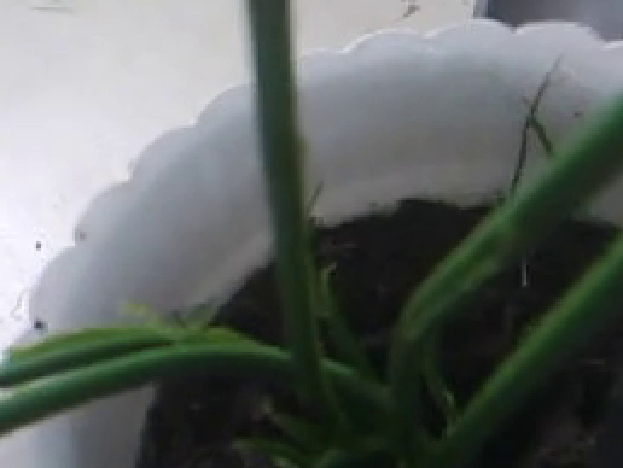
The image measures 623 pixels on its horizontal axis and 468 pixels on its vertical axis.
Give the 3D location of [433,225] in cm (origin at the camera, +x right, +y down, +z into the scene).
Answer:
(1.9, -0.1, 19.0)

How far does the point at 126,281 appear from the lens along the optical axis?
17.4 cm

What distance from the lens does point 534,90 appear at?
0.177 meters

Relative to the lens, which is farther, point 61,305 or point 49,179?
point 49,179

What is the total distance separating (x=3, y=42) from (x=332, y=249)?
14.9 cm

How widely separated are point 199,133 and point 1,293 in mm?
92

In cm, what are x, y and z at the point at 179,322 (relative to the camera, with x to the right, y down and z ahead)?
(-2.0, 1.3, 17.8)

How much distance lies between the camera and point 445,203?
0.191m

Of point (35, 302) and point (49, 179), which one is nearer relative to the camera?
point (35, 302)

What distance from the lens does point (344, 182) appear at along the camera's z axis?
189mm

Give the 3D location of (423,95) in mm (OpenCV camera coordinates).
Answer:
(17, -21, 182)

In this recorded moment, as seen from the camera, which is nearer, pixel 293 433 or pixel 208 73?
pixel 293 433

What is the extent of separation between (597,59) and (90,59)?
154 millimetres

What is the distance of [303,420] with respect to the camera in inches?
6.74

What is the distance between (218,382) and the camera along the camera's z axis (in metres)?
0.179

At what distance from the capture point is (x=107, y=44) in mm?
295

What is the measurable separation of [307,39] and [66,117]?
0.061 meters

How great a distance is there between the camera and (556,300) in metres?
0.184

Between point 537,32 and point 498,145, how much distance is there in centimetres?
1.8

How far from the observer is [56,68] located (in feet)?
0.963

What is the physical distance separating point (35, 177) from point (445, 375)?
0.127m
